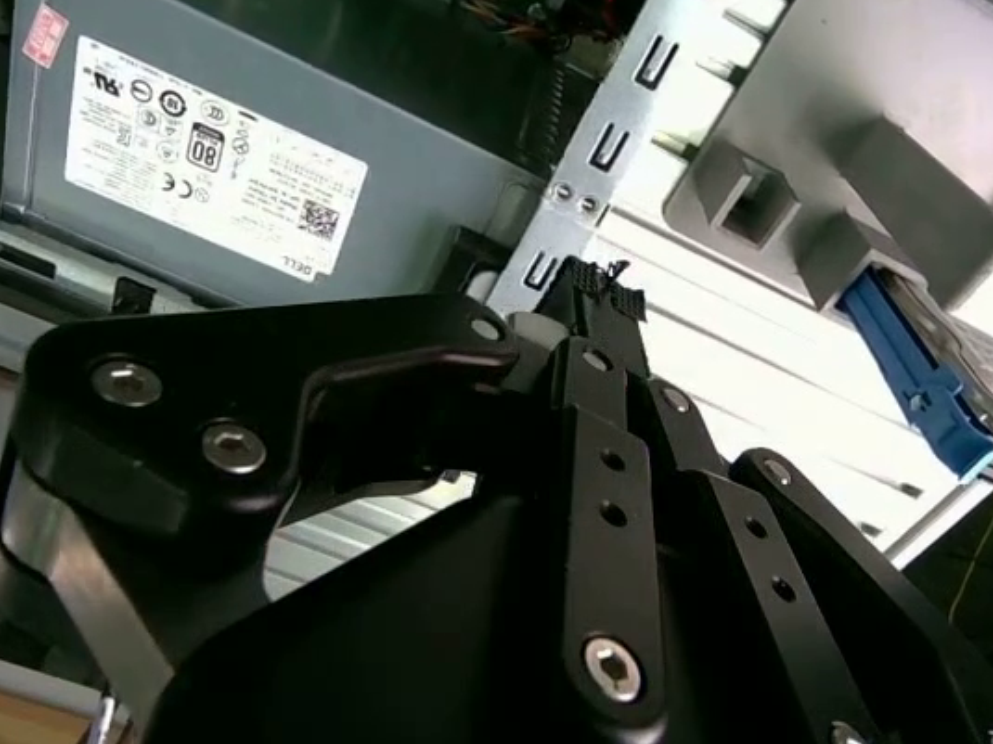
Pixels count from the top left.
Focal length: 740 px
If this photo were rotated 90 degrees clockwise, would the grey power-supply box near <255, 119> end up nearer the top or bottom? Top.
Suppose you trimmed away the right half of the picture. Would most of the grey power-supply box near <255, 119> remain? Yes.
